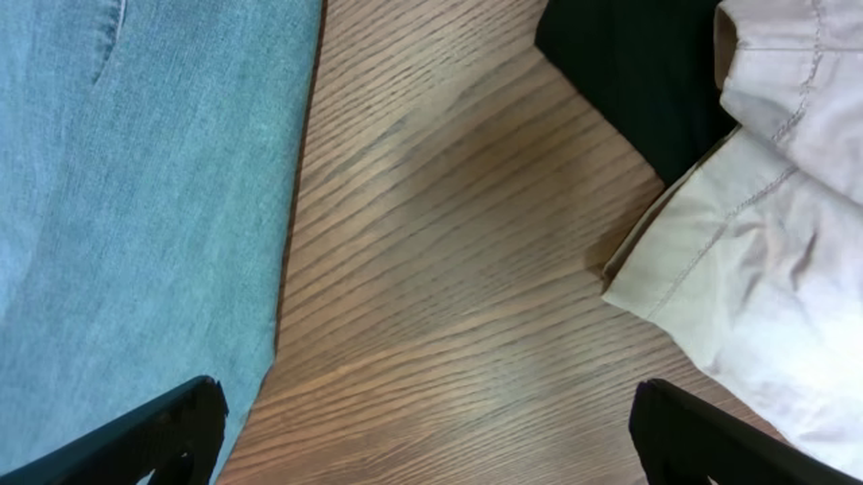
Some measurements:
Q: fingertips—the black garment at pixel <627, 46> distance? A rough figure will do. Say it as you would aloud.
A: eight inches
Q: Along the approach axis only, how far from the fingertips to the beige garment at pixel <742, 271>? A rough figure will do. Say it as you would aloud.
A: five inches
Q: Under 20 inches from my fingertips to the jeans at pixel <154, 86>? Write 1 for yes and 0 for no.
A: 1
